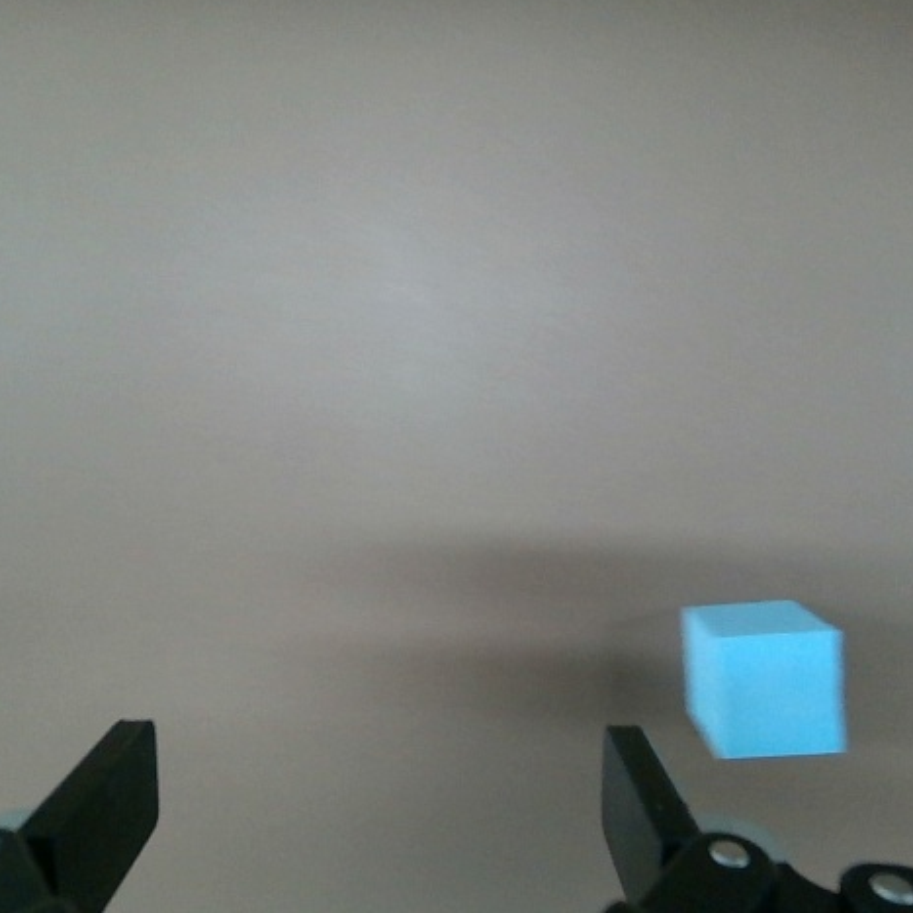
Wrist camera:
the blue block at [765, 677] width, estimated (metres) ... 0.08
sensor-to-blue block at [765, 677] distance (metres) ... 0.37
